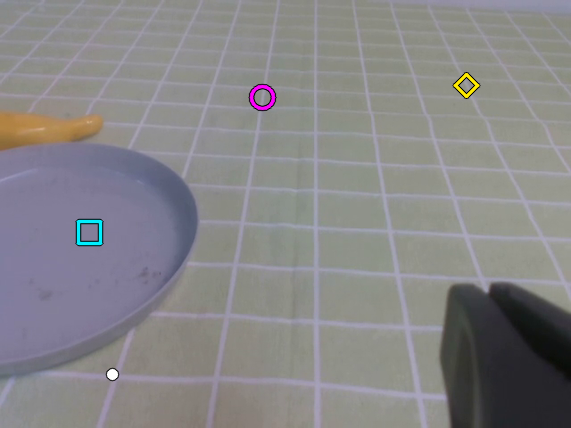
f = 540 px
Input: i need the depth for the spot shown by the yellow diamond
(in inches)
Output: approx. 22.9 in
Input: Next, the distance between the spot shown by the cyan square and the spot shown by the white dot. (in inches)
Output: approx. 4.5 in
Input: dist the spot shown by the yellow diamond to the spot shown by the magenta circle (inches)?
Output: approx. 8.7 in
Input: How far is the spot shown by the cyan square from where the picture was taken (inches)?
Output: approx. 13.9 in
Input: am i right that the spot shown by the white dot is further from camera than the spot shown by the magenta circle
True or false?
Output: false
